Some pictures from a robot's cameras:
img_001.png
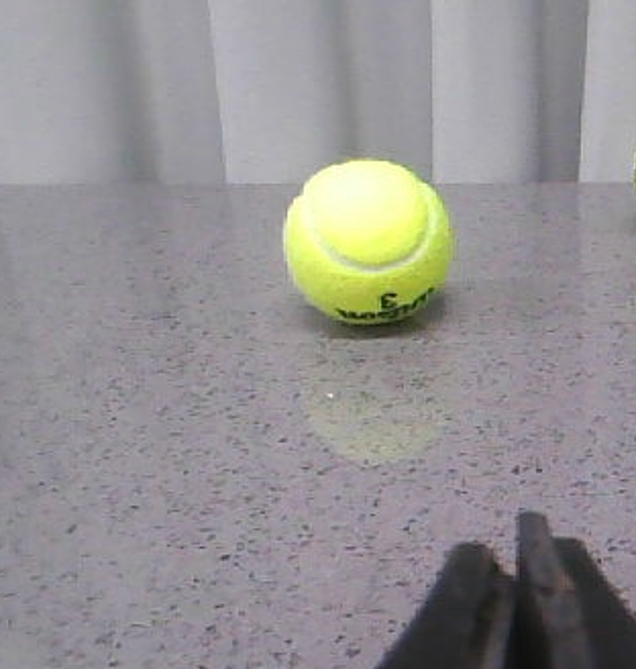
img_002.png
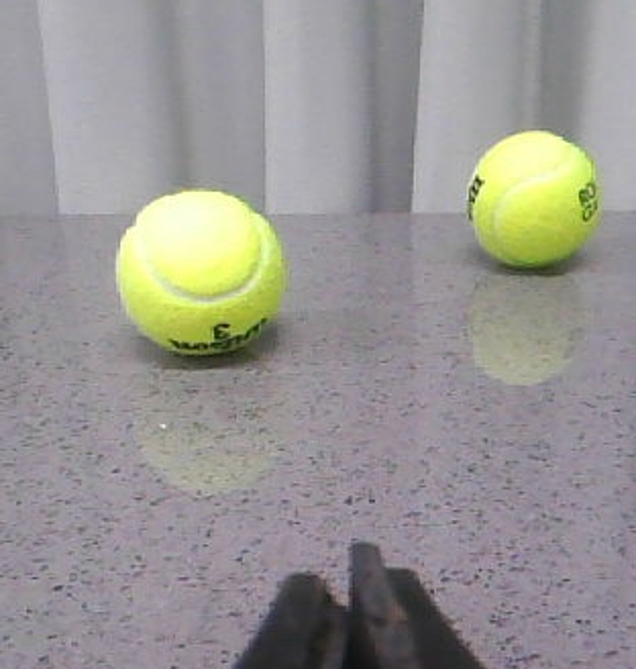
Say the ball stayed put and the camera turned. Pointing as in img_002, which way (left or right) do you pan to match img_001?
left
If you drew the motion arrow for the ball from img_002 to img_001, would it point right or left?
right
